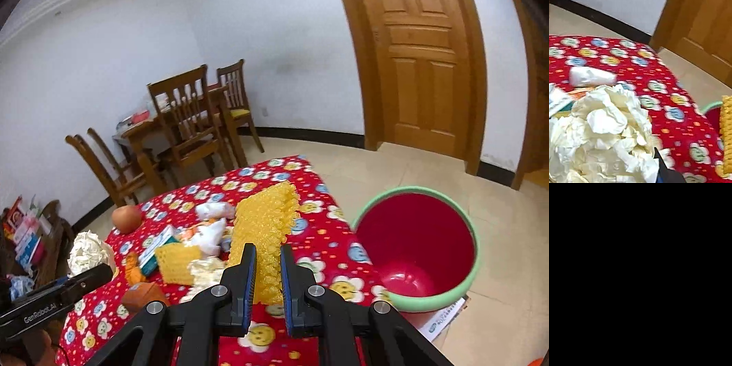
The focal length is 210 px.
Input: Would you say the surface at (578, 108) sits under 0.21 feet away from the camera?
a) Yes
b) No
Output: b)
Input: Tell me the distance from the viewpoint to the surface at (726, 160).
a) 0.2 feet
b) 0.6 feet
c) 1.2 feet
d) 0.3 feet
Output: b)
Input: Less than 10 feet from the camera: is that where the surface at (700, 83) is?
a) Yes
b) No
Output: a)
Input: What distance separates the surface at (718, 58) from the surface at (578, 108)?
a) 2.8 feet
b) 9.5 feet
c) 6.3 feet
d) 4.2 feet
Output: c)
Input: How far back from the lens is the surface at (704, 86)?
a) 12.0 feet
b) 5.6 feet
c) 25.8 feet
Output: b)
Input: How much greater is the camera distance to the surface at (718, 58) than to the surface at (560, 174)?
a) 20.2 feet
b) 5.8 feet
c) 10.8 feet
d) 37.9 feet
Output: b)
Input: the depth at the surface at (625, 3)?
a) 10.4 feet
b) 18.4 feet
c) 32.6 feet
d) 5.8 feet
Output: d)
